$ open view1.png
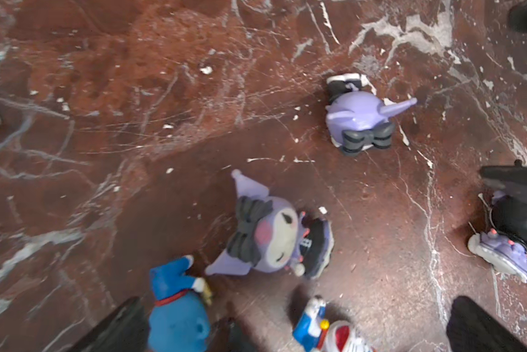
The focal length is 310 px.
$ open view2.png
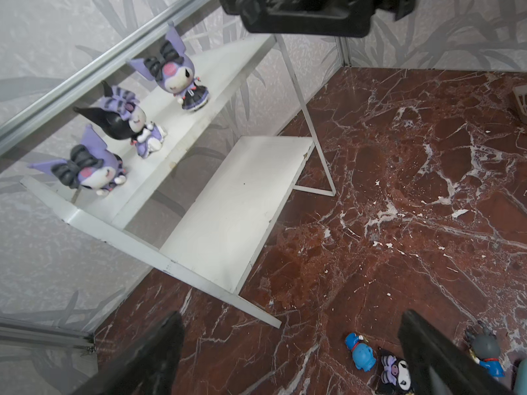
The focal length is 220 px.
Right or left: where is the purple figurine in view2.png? left
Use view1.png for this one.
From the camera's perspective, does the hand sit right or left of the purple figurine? left
